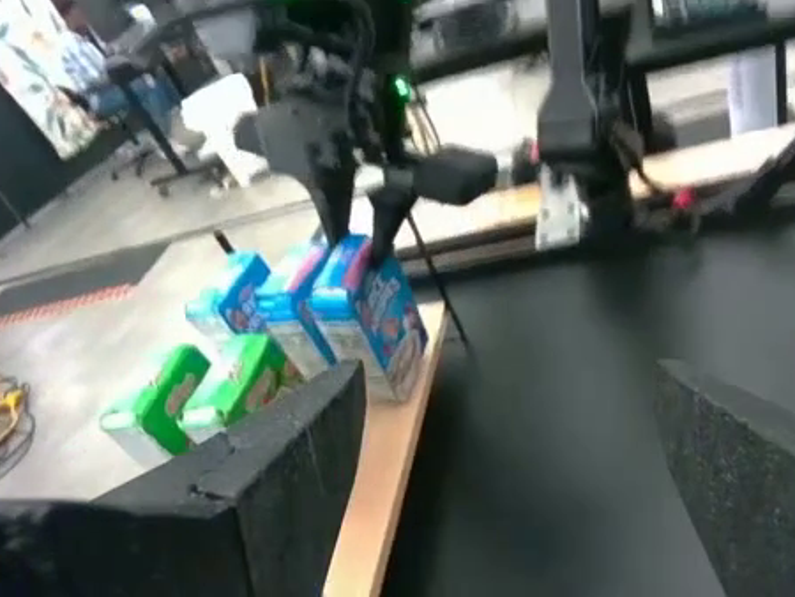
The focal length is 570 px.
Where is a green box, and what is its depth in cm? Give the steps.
Location: (239, 385)
Edges: (187, 432), (275, 344)
Size in the image = √((275 - 187)² + (432 - 344)²) = 124 px
True size ≈ 7.7 cm
Distance = focal length · true size / size in the image = 570 · 7.7 / 124 = 35.4 cm
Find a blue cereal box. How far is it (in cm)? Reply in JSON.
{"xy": [361, 302], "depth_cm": 42.3}
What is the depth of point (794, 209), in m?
0.57
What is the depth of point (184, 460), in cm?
6.7
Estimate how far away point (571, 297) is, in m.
0.58
